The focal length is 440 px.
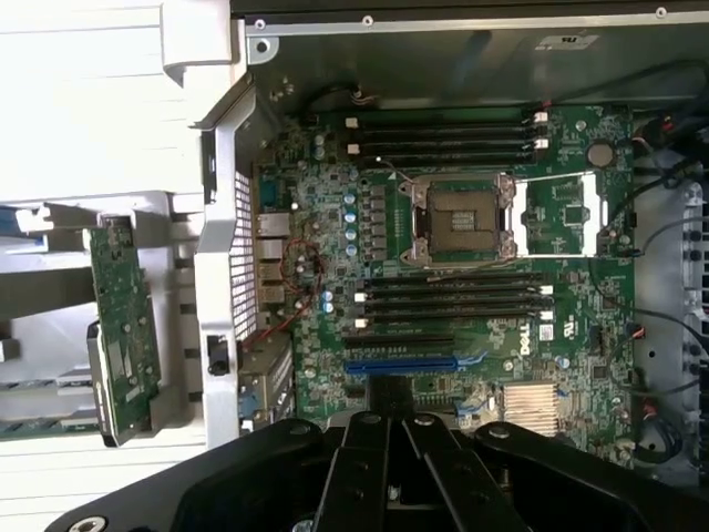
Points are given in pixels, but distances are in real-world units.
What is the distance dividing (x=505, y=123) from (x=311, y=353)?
0.808ft

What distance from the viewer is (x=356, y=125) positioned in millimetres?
340

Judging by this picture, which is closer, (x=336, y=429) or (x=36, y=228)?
(x=336, y=429)

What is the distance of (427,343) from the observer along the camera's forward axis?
1.180 ft

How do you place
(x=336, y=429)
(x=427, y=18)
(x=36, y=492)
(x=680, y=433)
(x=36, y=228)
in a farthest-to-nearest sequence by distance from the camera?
(x=36, y=492)
(x=680, y=433)
(x=36, y=228)
(x=427, y=18)
(x=336, y=429)

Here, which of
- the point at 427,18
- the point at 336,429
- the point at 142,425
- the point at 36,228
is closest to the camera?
the point at 336,429

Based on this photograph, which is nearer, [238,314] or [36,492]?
[238,314]

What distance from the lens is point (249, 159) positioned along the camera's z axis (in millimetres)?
288

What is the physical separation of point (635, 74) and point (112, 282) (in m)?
0.39

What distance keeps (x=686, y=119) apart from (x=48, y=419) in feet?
1.90

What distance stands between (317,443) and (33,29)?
0.47 m

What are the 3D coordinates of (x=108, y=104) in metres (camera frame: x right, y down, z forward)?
(-0.216, -0.147, 0.380)

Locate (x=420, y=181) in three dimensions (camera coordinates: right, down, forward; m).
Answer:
(0.054, -0.073, 0.355)

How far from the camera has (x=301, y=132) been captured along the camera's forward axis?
35.7 centimetres

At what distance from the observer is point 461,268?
1.181 ft

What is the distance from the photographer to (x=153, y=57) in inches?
14.91

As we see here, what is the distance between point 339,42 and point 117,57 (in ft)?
0.87

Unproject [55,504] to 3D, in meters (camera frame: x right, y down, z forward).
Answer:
(-0.269, 0.211, 0.390)

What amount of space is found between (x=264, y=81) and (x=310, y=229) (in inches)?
5.25

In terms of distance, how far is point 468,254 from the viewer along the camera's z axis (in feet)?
1.18

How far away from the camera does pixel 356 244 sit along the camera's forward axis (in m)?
0.36

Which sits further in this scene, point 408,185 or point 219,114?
point 408,185

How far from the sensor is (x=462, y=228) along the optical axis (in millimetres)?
358
